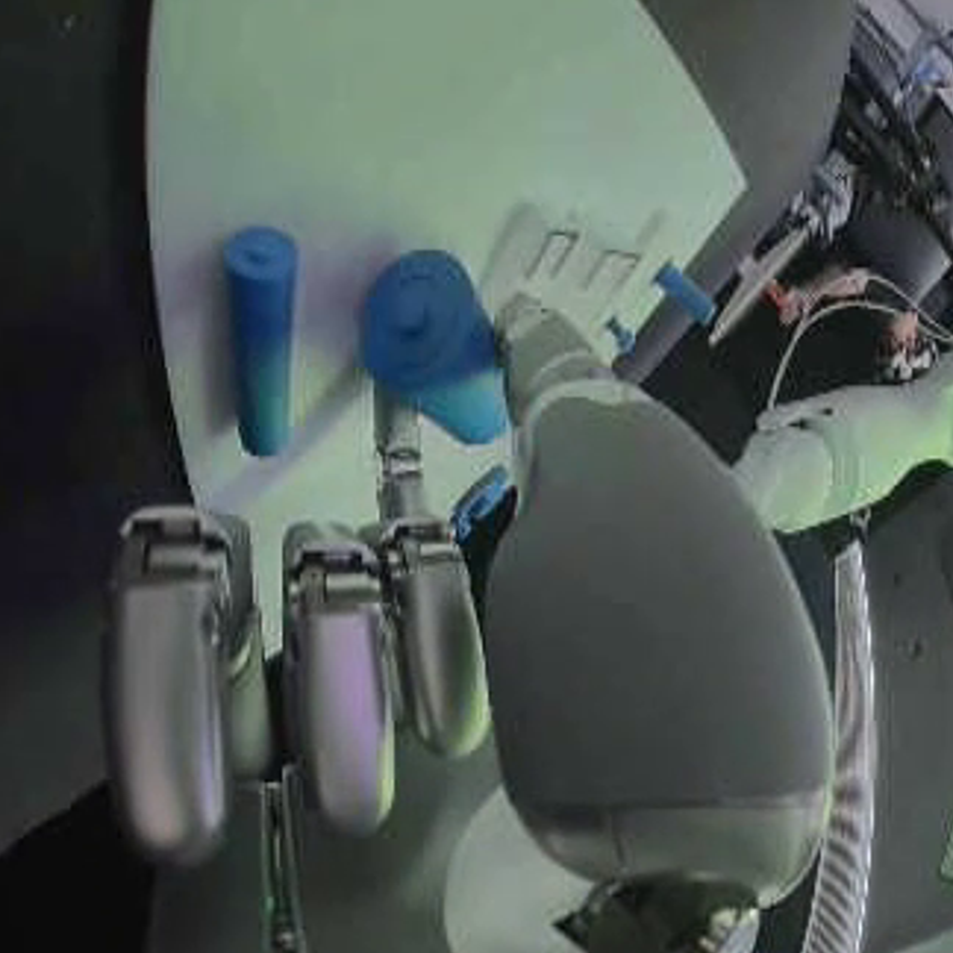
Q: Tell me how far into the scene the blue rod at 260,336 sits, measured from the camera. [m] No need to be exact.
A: 0.07 meters.
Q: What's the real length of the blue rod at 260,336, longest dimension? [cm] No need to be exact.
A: 5 centimeters.
